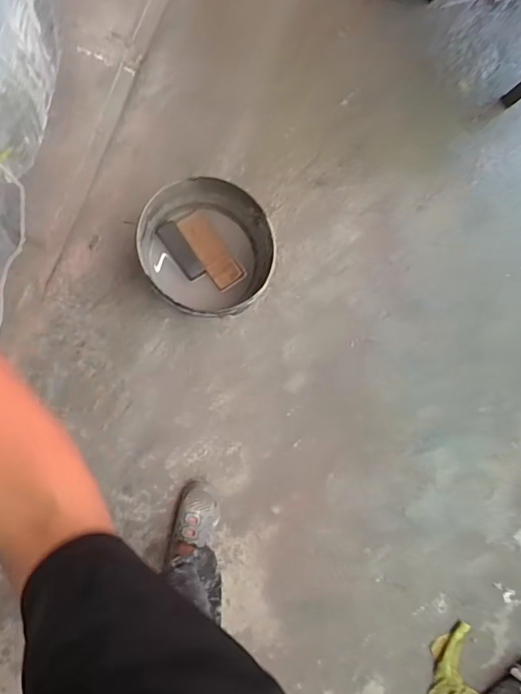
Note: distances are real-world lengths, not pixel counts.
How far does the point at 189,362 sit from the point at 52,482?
1.00m

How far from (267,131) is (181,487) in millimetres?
1065

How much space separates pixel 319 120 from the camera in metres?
1.34

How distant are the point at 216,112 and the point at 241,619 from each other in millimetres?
1460

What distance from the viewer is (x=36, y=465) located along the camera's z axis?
33.1 cm

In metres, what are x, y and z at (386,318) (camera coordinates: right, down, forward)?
(0.367, -0.083, 1.320)

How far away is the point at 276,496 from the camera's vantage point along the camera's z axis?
138.9 centimetres

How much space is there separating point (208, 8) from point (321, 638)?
184.5cm

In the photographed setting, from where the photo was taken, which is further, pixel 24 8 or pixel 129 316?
pixel 129 316

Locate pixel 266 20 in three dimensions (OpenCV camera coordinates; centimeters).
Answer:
(1.7, -92.7, 128.3)

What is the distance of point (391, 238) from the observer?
1311 mm

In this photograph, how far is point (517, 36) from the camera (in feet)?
3.90

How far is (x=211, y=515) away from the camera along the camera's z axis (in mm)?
1288

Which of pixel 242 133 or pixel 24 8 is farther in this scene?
pixel 242 133

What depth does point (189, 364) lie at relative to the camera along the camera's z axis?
133.2 centimetres

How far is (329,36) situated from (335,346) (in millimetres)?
910

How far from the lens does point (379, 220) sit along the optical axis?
4.311 ft

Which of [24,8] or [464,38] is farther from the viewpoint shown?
[464,38]

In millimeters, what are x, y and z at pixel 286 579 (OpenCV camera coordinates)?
(80, 709, 1379)

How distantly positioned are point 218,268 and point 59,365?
0.53m

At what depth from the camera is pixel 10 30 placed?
599 mm
